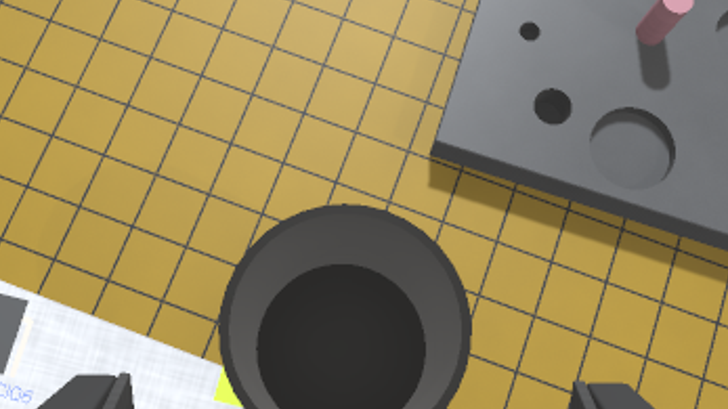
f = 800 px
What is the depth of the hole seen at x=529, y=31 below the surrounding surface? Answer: 0.8 cm
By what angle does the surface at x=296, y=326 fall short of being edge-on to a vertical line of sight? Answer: 90 degrees
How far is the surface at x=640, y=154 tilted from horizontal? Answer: 0 degrees
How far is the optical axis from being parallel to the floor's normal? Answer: 14 degrees
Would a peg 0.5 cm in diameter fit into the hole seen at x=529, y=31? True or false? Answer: True
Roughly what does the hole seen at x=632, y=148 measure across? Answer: 3.6 cm
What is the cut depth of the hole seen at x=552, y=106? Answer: 1.6 cm
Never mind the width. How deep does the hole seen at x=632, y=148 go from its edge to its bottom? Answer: 0.6 cm
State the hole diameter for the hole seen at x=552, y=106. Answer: 1.6 cm
